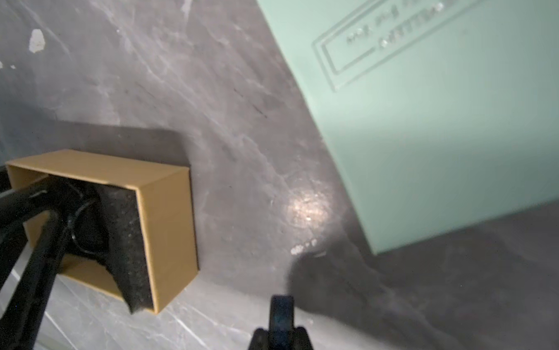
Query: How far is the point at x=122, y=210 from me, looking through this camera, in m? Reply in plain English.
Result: The distance from the camera to the point at x=122, y=210 is 0.101 meters.
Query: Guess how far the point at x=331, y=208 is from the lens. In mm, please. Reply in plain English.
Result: The point at x=331, y=208 has a depth from the camera of 94 millimeters.
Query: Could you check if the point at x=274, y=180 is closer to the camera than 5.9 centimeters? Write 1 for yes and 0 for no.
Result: 0
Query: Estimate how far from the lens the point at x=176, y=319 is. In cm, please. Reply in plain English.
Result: The distance from the camera to the point at x=176, y=319 is 14.1 centimeters.
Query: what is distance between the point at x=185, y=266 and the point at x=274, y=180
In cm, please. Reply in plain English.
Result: Between the point at x=185, y=266 and the point at x=274, y=180, the distance is 5.4 centimeters.
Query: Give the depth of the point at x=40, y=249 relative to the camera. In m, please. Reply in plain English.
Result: The depth of the point at x=40, y=249 is 0.111 meters.
